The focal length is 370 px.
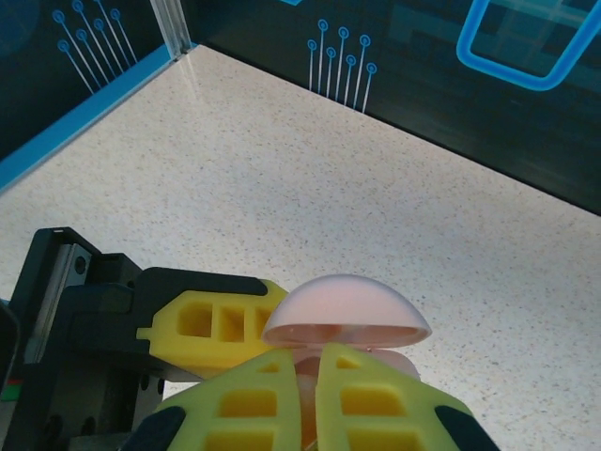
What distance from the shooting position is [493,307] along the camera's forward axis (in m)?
0.46

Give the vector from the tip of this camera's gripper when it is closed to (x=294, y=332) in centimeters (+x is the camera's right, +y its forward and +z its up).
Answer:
(-0.3, 0.2, 0.8)

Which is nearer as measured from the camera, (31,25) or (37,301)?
(37,301)

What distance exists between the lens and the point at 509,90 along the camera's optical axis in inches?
18.89

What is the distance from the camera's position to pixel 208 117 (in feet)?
2.10

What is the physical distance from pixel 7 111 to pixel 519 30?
2.432 ft

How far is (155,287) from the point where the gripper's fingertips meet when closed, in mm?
50

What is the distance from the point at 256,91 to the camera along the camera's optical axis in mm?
673

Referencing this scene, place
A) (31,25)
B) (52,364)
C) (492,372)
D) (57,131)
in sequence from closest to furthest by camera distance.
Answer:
(52,364)
(492,372)
(31,25)
(57,131)

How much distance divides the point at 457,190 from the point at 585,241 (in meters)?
0.18

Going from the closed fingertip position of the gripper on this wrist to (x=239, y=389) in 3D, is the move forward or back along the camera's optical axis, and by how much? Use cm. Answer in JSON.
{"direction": "back", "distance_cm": 2.2}

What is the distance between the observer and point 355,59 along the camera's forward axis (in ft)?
1.90

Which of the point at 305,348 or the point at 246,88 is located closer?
the point at 305,348

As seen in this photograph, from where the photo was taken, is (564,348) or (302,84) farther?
(302,84)

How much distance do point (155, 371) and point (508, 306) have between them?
46.6 centimetres

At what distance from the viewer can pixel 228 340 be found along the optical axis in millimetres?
107

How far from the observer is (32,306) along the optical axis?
0.345ft

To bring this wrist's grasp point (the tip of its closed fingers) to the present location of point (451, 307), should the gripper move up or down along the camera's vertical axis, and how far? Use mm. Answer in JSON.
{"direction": "down", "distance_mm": 65}

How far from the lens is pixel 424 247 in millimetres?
508

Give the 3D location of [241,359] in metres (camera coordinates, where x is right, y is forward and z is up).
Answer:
(-0.017, 0.104, -0.037)

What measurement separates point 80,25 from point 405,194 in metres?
0.60

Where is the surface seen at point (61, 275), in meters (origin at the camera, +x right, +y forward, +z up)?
(-0.075, 0.113, -0.014)

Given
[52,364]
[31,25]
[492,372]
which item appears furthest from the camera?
[31,25]

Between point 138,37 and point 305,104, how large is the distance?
0.36 m

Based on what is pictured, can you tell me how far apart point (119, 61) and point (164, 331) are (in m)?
0.76

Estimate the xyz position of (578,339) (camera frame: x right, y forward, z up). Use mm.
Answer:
(337, 442, -134)

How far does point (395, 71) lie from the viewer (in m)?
0.55
